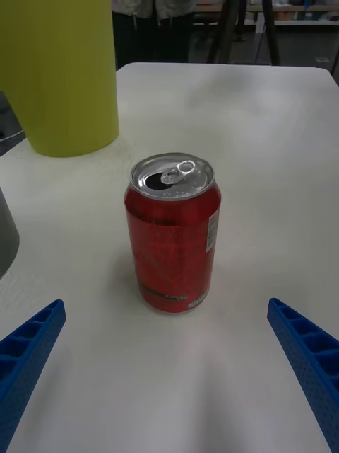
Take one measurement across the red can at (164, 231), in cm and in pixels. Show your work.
True size ~ 6.2 cm
Endpoints: (129, 227), (215, 237)
Size in the image = sqrt((215 - 129)**2 + (237 - 227)**2) = 87 px
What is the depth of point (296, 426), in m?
0.182
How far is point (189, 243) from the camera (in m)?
0.181
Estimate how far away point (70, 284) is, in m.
0.272
